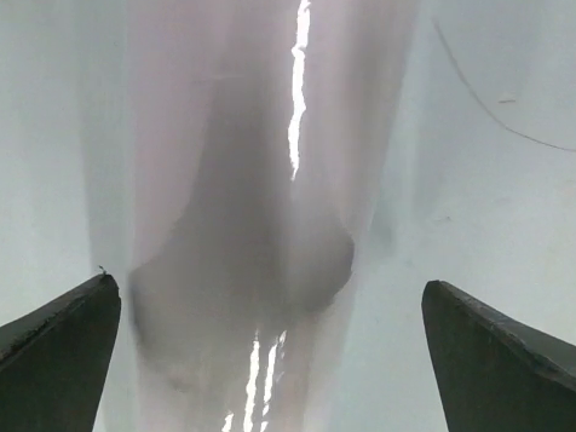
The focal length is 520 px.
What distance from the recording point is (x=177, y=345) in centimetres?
19.7

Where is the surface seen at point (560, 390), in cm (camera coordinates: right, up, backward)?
(4.1, -2.6, -7.8)

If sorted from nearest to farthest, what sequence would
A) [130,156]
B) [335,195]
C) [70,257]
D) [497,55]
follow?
1. [497,55]
2. [335,195]
3. [130,156]
4. [70,257]

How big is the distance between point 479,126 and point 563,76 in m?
0.024

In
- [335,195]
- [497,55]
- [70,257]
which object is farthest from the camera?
[70,257]

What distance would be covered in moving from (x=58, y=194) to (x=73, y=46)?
60 mm

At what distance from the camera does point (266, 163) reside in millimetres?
162

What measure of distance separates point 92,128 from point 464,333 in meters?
0.144

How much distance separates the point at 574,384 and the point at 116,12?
0.161 metres

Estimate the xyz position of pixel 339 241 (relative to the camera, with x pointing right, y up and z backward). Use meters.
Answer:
(0.017, -0.008, -0.173)

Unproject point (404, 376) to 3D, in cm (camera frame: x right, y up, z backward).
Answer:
(4.2, -5.9, -18.9)

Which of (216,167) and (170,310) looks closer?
(216,167)

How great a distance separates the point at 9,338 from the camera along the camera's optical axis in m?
0.096

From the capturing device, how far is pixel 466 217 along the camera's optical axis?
15.9cm

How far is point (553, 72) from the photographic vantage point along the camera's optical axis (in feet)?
0.449

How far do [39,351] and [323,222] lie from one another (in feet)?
0.315

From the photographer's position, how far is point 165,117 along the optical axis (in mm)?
168

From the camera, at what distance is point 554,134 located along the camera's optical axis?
0.467 feet

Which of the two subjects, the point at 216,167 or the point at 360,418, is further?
the point at 360,418

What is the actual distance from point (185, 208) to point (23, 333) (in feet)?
0.272

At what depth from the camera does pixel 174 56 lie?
6.24 inches

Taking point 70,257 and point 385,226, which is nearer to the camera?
point 385,226

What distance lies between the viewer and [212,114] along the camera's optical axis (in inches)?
6.30
